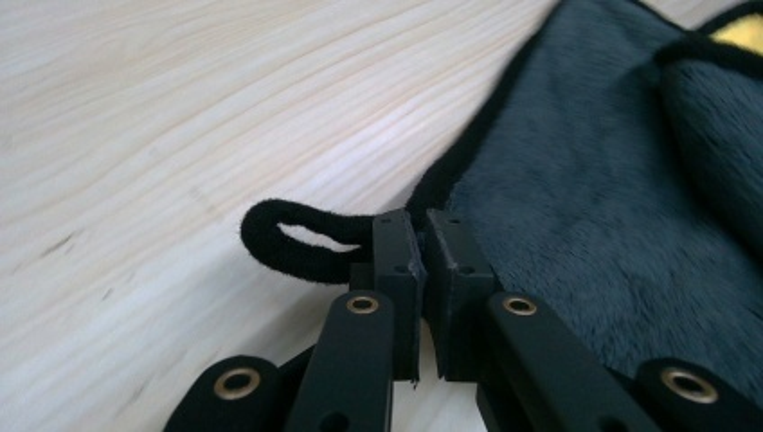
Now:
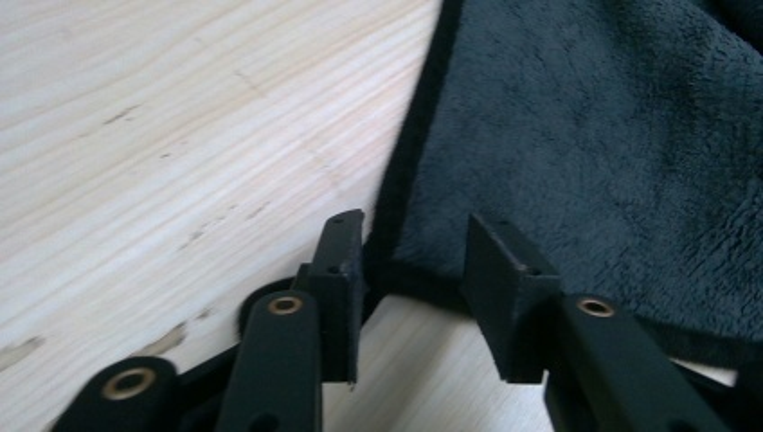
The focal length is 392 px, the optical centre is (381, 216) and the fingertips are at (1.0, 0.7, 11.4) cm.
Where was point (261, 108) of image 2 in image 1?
[217, 235]
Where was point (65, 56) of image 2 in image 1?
[2, 171]
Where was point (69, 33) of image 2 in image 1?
[8, 143]
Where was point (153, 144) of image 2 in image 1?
[94, 281]
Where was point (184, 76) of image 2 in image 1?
[135, 195]
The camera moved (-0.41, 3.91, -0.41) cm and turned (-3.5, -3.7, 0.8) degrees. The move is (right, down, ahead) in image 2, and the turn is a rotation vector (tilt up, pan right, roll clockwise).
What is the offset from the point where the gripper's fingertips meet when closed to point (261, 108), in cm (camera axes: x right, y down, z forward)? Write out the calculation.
Same point in image 1: (217, 235)
Lens distortion: small
Corrected for the turn = (217, 235) rotated by (3.5, 3.7, -0.8) degrees = (246, 213)
Shift in y = 213 - 108 = 105 px
Pixels from centre = 213 - 216 = -3 px
Depth = (focal length × move down - pixels from centre × move ahead) / shift = (392 × 3.91 - (-3) × (-0.41)) / 105 = (1532.72 - 1.23) / 105 = 1531.49 / 105 = 14.6 cm
Right of the camera = (x - centre x) × depth / focal length = (261 - 381) × 14.6 / 392 = -4.5 cm
Down from the camera = (y - centre y) × depth / focal length = (108 - 216) × 14.6 / 392 = -4.0 cm
Offset = (right, down, depth) - fingertips = (-4.5, -4.0, 14.6) - (1.0, 0.7, 11.4) = (-5.5, -4.7, 3.2) cm
Is that point where the fingertips would close? no
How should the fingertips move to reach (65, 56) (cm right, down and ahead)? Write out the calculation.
Same point in image 1: (2, 171)
Lens distortion: small
Corrected for the turn = (2, 171) rotated by (3.5, 3.7, -0.8) degrees = (45, 155)
Shift in y = 155 - 56 = 99 px
Pixels from centre = 155 - 216 = -61 px
Depth = (focal length × move down - pixels from centre × move ahead) / shift = (392 × 3.91 - (-61) × (-0.41)) / 99 = (1532.72 - 25.01) / 99 = 1507.71 / 99 = 15.2 cm
Right of the camera ≈ -12.4 cm
Down from the camera ≈ -6.3 cm
Offset = (right, down, depth) - fingertips = (-12.4, -6.3, 15.2) - (1.0, 0.7, 11.4) = (-13.4, -7.0, 3.8) cm
Is that point where the fingertips would close? no
